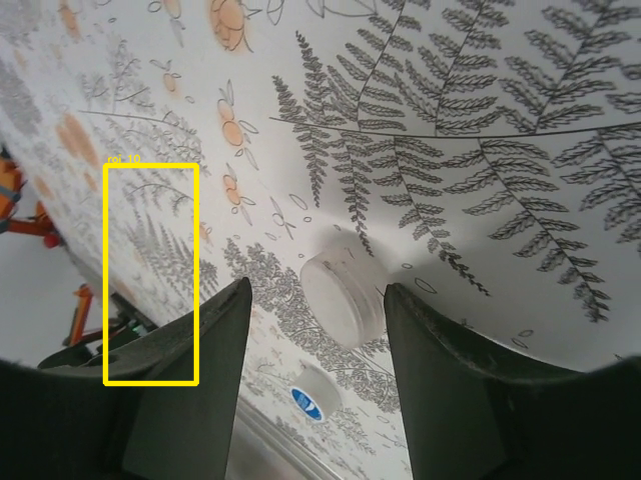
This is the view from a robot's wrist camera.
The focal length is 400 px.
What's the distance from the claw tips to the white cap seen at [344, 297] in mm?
13 millimetres
